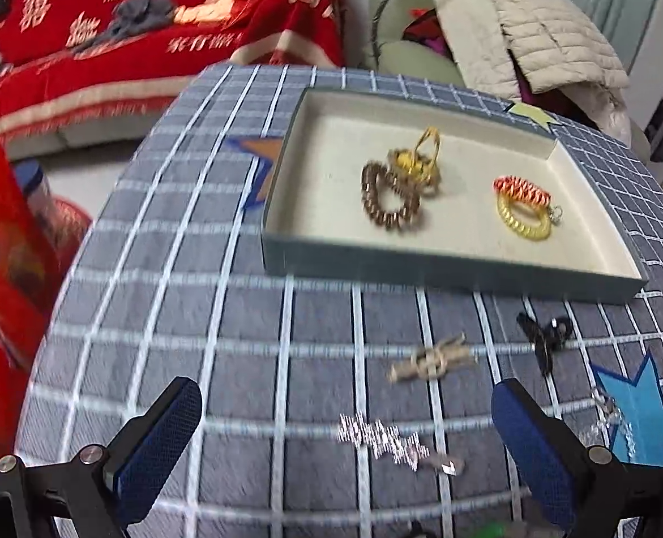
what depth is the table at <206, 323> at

It's roughly 182 millimeters from the lens.

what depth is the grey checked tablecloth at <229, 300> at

It's roughly 193 millimeters from the lens.

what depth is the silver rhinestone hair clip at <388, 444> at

It's roughly 150 millimeters from the lens.

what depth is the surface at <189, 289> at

It's roughly 195 millimeters from the lens.

